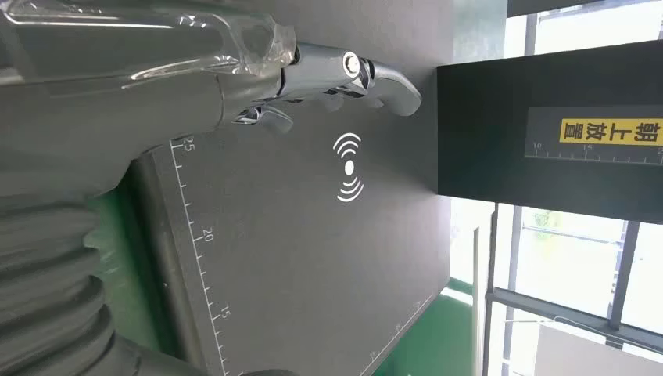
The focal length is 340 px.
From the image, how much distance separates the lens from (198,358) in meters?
0.191
